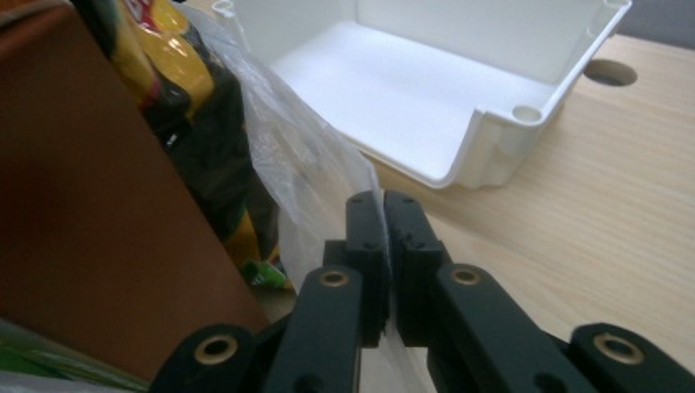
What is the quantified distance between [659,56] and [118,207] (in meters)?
0.493

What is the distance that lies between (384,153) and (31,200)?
0.701ft

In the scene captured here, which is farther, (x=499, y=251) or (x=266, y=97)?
(x=499, y=251)

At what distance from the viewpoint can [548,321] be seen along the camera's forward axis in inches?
7.98

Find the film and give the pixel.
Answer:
[317, 176]

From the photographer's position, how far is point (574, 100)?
0.328 metres

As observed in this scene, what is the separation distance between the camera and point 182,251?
11.6cm

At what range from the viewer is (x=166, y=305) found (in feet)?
0.374

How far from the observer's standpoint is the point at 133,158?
8.9 cm

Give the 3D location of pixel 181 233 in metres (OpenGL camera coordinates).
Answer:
(-0.053, -0.012, -0.113)

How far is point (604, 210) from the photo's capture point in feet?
0.817

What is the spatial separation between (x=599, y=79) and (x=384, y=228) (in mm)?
387

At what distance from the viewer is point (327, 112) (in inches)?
13.22

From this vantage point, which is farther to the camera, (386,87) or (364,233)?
(386,87)

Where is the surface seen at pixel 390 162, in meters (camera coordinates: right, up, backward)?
(0.032, 0.025, -0.258)

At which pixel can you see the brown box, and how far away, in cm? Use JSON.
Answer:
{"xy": [90, 197], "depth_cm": 8.1}

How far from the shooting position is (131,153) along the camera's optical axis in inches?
3.47

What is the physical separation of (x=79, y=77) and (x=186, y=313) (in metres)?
0.079

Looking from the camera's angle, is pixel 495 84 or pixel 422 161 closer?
pixel 422 161
